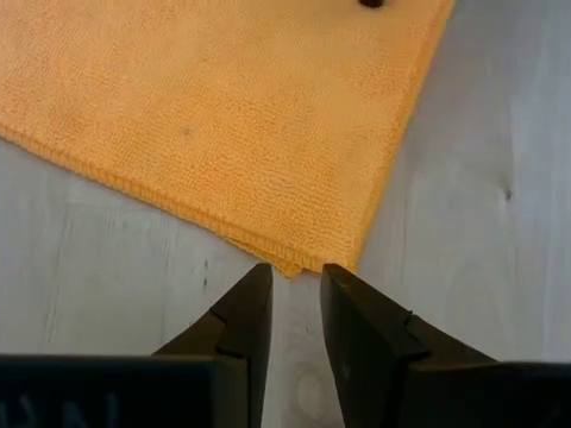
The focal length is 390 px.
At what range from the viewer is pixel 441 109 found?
177mm

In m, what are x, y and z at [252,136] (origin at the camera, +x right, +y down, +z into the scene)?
(-0.014, -0.033, 0.166)

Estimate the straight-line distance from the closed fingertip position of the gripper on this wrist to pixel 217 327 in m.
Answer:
0.045

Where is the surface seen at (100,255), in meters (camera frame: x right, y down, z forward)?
(-0.075, 0.017, 0.150)

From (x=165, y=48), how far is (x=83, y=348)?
0.132m

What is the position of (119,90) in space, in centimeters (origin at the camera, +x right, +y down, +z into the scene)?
(-7.3, -5.4, 16.4)

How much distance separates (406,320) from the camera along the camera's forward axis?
7.2cm

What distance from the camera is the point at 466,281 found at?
0.536ft

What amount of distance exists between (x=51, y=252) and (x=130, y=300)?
38 mm

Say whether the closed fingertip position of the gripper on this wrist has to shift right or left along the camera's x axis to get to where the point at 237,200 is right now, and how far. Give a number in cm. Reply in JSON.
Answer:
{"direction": "left", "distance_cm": 2.3}

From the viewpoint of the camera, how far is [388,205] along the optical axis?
166 millimetres

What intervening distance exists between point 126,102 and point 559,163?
7.56 inches

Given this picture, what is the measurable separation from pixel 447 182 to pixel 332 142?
53mm

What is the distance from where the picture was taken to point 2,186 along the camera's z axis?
151 mm

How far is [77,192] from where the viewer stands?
15.4 centimetres

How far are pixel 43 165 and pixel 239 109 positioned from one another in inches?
3.40

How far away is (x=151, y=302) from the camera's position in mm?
149

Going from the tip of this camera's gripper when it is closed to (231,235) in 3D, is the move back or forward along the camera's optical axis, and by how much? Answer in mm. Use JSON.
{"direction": "forward", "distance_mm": 46}

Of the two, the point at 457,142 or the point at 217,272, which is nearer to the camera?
the point at 217,272

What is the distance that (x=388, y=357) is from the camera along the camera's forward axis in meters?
0.062

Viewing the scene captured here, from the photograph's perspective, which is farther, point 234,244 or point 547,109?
point 547,109

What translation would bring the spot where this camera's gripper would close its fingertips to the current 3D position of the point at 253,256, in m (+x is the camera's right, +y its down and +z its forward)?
(-0.015, -0.003, 0.046)

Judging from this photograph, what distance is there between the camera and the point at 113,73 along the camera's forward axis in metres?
0.165

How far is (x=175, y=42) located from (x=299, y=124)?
0.067 m
